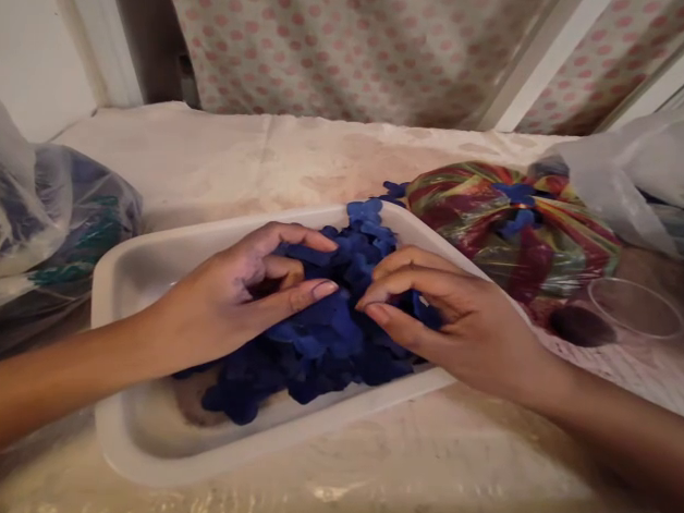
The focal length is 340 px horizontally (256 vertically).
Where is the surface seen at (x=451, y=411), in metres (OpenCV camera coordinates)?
(0.076, 0.147, 0.290)

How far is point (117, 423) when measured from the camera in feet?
0.591

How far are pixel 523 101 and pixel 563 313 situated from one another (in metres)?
0.587

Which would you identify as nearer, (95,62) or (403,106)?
(95,62)

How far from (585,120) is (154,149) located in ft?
3.347

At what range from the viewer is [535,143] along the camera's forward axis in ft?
2.295

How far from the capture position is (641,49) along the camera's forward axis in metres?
0.715

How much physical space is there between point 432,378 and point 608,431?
0.272ft

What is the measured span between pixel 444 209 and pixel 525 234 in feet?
0.245

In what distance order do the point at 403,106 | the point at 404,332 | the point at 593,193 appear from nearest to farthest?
1. the point at 404,332
2. the point at 593,193
3. the point at 403,106

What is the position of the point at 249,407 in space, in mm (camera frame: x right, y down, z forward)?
(-64, 133, 248)

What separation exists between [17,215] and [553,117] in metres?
1.068

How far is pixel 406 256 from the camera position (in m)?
0.215

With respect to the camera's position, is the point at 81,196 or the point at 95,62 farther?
the point at 95,62

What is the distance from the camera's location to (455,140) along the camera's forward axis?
2.181ft

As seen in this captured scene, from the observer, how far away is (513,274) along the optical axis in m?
0.360

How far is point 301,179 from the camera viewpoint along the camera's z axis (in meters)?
0.480

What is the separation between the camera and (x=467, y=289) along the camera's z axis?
0.626 ft

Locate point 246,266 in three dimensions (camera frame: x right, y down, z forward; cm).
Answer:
(-5.0, 0.6, 17.4)

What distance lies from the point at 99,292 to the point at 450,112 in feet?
2.950

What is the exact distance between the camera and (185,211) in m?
0.391

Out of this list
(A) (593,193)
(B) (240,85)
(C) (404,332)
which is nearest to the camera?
(C) (404,332)
